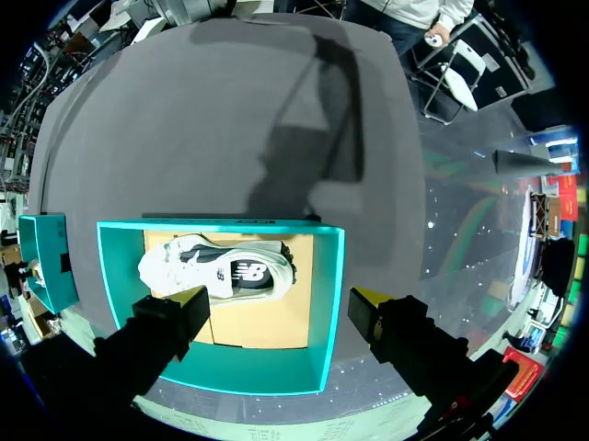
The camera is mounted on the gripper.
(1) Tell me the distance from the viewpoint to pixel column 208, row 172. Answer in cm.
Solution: ~34.4 cm
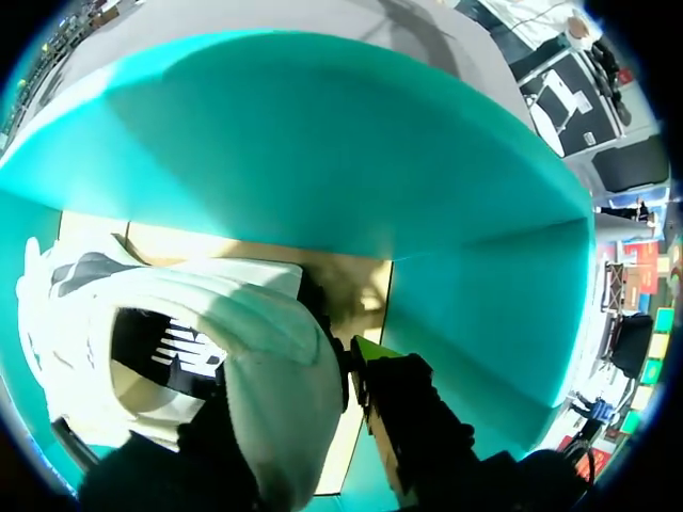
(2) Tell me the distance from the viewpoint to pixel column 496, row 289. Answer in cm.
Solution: ~6.7 cm
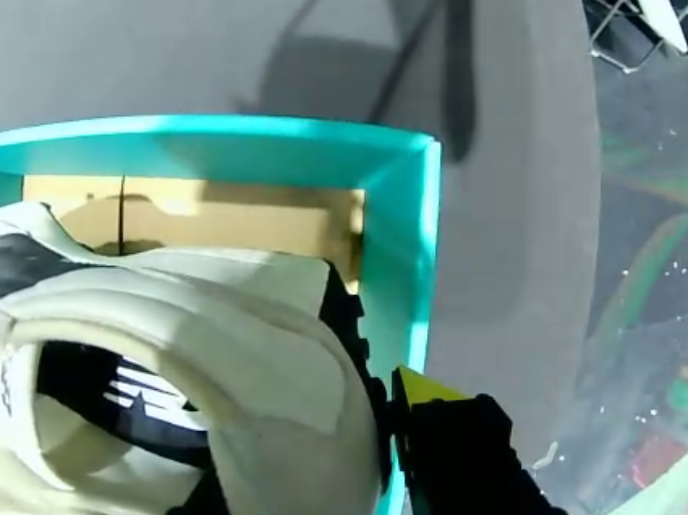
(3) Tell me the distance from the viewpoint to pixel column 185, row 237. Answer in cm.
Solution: ~26.3 cm
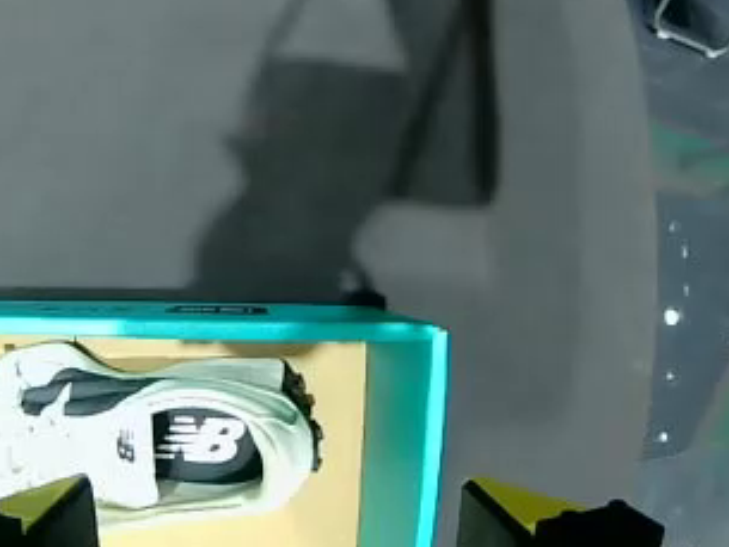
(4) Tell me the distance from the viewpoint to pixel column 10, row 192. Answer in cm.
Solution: ~31.3 cm
